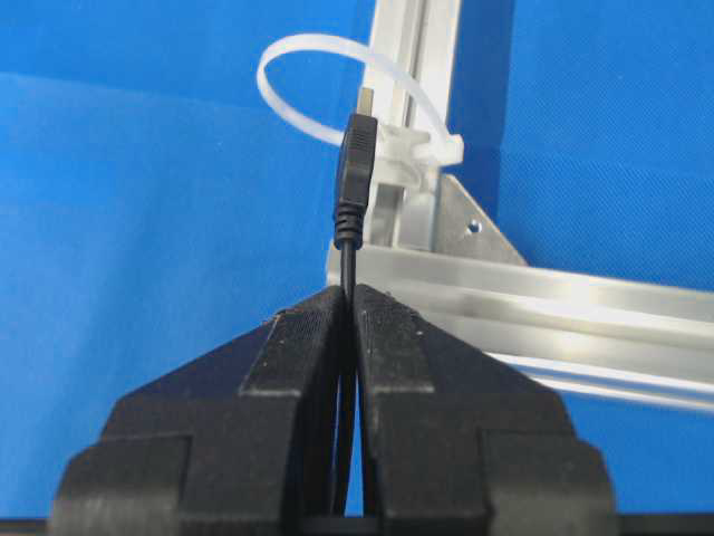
Prompt: distance pixel (x=594, y=439) and pixel (x=203, y=213)
Measure in centimetres. Roughly is fine.
Response: Roughly 15 cm.

Prompt: camera to pixel (x=441, y=495) longer than camera to pixel (x=594, y=439)? Reply YES or NO.
Response: NO.

Prompt: Report the depth difference of pixel (x=203, y=213) with respect to pixel (x=465, y=471). Measure in centimetres. Roughly is fine.
Response: Roughly 19 cm.

Prompt: Find which of pixel (x=644, y=421) and pixel (x=426, y=363) lies farther from the camera.
Response: Pixel (x=644, y=421).

Prompt: How far would I have to move to get from pixel (x=426, y=363) to pixel (x=465, y=471) in a straight line in centimetres? Roughly is fine.
Response: Roughly 3 cm.

Prompt: Need depth of pixel (x=32, y=453) from the camera. Measure in centimetres. Roughly is fine.
Response: Roughly 22 cm.

